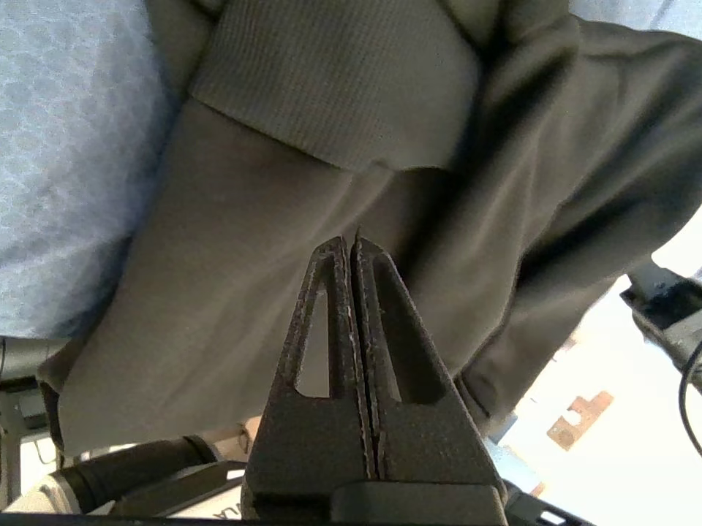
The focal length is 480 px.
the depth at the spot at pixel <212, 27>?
0.147m
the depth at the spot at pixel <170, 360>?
0.195m
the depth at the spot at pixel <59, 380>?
0.205m
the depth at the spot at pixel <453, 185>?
0.213m
